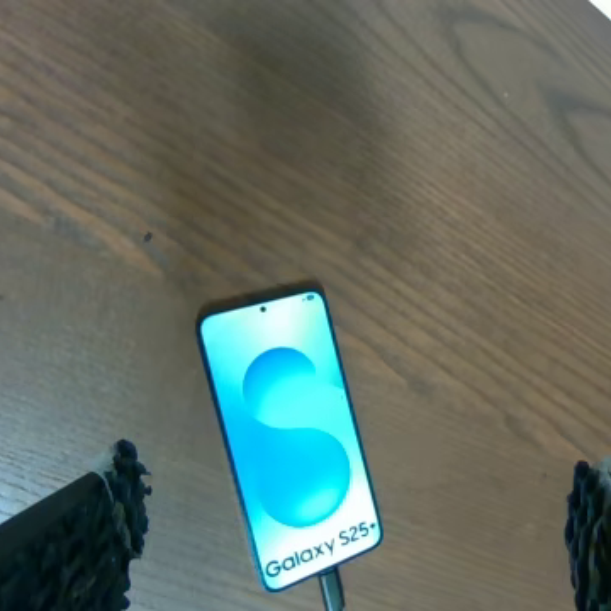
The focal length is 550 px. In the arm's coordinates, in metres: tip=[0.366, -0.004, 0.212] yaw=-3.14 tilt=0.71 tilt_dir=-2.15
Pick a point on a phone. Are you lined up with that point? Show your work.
Phone: pixel (267, 341)
Spot straight below the gripper: (181, 414)
Gap right in the picture ≈ 0.043 m
Gap up in the picture ≈ 0.040 m
Picture right, in the arm's axes = (cos(yaw), sin(yaw)) = (cos(-3.14), sin(-3.14)) = (-1.000, -0.002)
Picture up, in the arm's axes = (-sin(yaw), cos(yaw)) = (0.002, -1.000)
Move = gap right × picture right + gap up × picture up = 0.043 × (-1.000, -0.002) + 0.040 × (0.002, -1.000) = (-0.043, -0.040) m
Target = tip + move = (0.366, -0.004) + (-0.043, -0.040) = (0.323, -0.044) m
Length of the move = √((-0.043)² + (-0.040)²) = 0.059 m
Lined up (within 0.02 m)? 0.059 ≥ 0.02, so no
